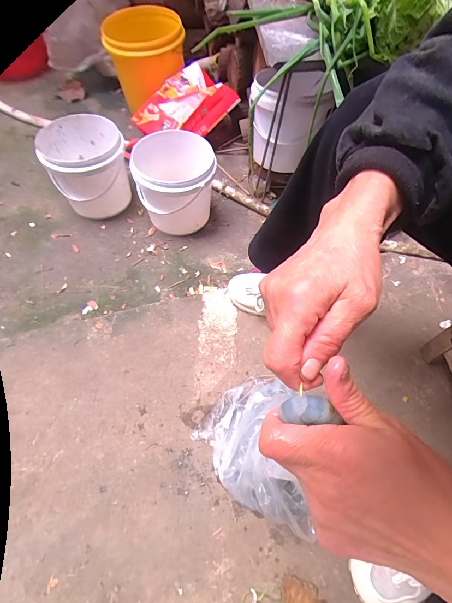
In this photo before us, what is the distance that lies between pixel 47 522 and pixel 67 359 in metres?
0.287

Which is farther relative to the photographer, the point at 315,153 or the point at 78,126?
the point at 78,126

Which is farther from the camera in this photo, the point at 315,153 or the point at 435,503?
the point at 315,153

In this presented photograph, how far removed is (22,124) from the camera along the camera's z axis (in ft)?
3.465

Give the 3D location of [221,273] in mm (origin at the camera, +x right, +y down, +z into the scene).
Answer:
(-12, -74, 848)

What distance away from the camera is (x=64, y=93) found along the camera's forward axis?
3.686 ft

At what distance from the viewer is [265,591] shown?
1.640 ft

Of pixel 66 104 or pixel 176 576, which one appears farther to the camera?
pixel 66 104

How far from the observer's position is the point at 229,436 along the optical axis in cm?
57.7

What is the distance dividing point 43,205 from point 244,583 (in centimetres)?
100.7

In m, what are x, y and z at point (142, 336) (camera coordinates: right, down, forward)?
(-0.186, 0.078, 0.708)

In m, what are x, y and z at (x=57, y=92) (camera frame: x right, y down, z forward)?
(-0.599, -0.743, 1.124)

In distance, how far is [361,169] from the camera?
0.243 m

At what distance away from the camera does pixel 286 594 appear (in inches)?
19.60

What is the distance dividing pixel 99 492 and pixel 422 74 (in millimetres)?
715

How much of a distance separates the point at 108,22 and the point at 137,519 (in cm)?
113.9

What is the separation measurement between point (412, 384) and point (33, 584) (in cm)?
77.5

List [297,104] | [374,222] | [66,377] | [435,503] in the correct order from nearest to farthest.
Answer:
1. [435,503]
2. [374,222]
3. [66,377]
4. [297,104]

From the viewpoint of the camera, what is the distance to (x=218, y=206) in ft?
3.146

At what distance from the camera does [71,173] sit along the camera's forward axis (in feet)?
2.471

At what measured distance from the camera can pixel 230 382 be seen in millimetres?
668

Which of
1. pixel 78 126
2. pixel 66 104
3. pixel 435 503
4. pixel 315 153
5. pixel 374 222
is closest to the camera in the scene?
pixel 435 503

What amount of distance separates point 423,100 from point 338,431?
252 mm
